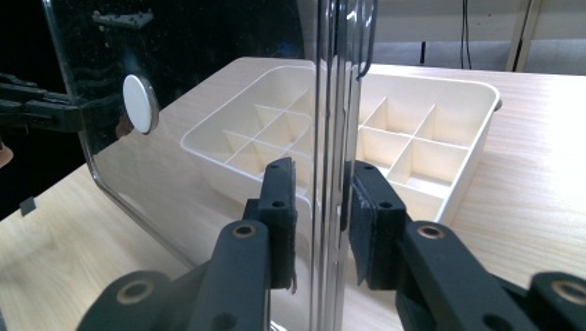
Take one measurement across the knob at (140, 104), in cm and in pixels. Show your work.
True size ≈ 4.1 cm
Edge pixels: (133, 75), (148, 132)
Size in the image = √((148 - 133)² + (132 - 75)²) = 59 px
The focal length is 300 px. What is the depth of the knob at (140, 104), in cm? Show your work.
Depth = focal length × true size / size in the image = 300 × 4.1 / 59 = 20.8 cm
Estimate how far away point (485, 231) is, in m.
0.258
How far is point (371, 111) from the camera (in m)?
0.381
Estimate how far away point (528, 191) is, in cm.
27.6
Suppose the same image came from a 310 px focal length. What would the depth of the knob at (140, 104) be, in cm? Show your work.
Depth = focal length × true size / size in the image = 310 × 4.1 / 59 = 21.5 cm
